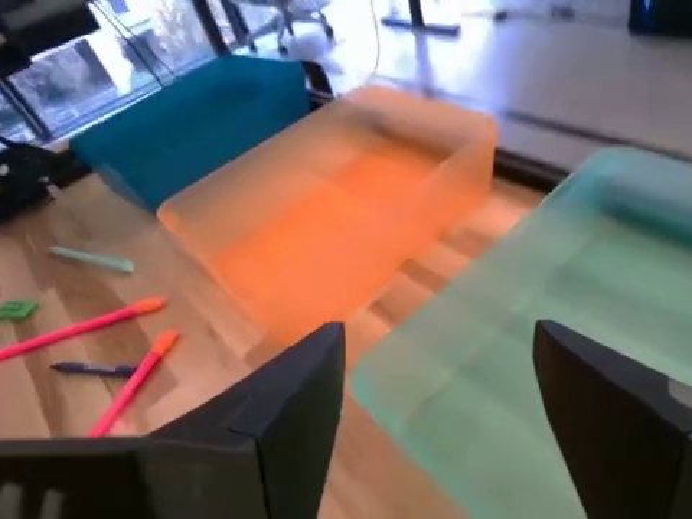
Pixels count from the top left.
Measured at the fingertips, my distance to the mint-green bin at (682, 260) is 291 mm.
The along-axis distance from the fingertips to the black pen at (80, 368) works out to 224 mm.
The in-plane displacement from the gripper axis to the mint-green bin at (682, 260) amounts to 189 mm right and 60 mm down.
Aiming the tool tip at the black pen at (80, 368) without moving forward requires 271 mm left and 158 mm down.
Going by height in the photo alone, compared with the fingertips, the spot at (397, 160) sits higher.
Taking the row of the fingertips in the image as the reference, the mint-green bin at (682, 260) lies above it.
